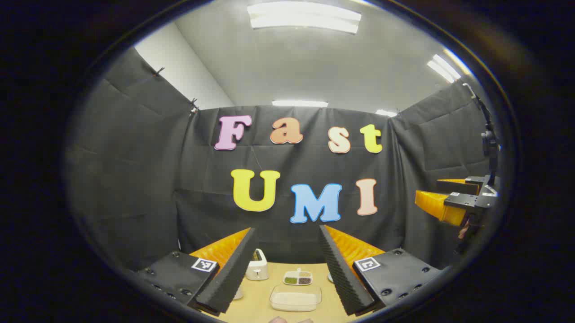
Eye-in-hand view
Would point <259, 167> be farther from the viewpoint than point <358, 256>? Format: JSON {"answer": true}
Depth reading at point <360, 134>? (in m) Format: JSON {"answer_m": 1.10}
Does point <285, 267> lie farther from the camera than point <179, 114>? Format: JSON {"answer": false}
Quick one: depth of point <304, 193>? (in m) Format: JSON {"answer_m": 1.02}
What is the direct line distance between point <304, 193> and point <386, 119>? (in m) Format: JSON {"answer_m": 1.07}
